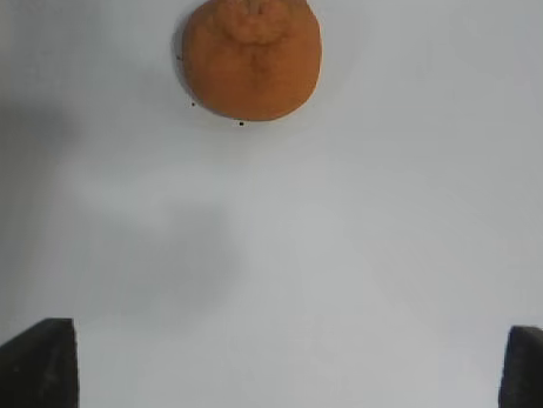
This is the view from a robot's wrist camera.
I want the depth gap: how far behind the orange seen at column 252, row 52 is the spot at column 46, row 146?
Answer:
50 millimeters
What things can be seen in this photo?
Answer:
Round orange-brown object, white surface, two black gripper fingers
camera to the spot at column 478, row 271 distance pls
Answer:
311 millimeters
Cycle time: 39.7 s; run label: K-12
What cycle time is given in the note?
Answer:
The cycle time given is 39.7 s.
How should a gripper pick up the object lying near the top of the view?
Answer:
Center the fingers over it and close them gently around its sides.
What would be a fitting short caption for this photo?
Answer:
Orange-brown round object on a white surface
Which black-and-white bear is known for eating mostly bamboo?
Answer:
The giant panda
What is the depth value of the spot at column 377, row 205?
Answer:
317 millimeters
